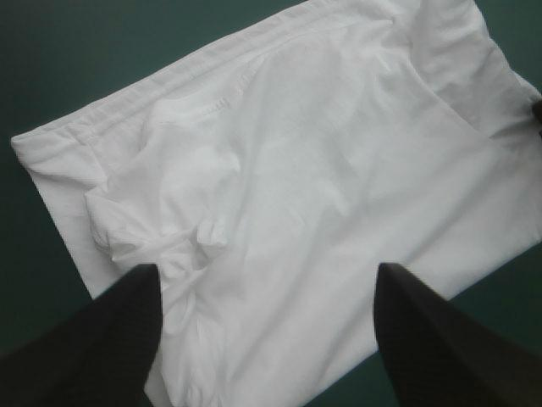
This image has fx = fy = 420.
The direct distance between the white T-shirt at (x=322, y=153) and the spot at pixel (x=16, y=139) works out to 25.8 cm.
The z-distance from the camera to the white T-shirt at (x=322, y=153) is 38.7 cm.
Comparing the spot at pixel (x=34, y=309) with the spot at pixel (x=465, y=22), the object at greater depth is the spot at pixel (x=465, y=22).
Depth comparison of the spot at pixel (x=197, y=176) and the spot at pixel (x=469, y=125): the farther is the spot at pixel (x=469, y=125).
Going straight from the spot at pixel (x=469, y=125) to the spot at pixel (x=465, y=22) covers 10.8 cm.
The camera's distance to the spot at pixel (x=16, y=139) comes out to 34.3 cm.
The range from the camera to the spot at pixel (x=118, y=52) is 37.2 cm.
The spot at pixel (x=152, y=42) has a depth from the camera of 37.9 cm.
